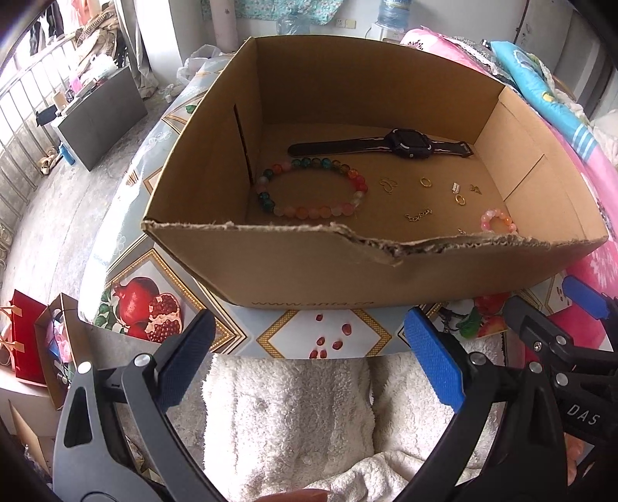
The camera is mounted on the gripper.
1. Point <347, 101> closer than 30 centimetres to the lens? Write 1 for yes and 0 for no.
1
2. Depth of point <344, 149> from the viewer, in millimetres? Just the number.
226
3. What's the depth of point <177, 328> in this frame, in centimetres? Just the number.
15.2
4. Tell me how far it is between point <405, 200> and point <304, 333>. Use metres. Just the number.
0.145
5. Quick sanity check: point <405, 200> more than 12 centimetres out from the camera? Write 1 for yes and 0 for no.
1
